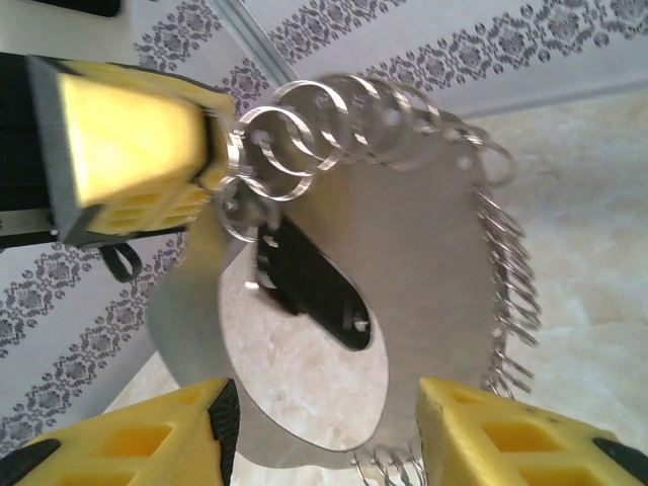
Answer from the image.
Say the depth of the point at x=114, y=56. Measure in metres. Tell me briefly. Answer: The distance between the lens and the point at x=114, y=56 is 0.162 m.
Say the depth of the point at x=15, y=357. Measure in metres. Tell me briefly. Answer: The distance between the lens and the point at x=15, y=357 is 0.636 m.
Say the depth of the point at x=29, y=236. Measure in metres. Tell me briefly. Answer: The distance between the lens and the point at x=29, y=236 is 0.146 m.
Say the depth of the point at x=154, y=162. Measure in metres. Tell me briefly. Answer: The distance between the lens and the point at x=154, y=162 is 0.100 m.
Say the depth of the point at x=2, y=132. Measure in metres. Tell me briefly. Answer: The distance between the lens and the point at x=2, y=132 is 0.129 m.
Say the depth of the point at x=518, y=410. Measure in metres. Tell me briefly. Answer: The distance between the lens and the point at x=518, y=410 is 0.073 m.
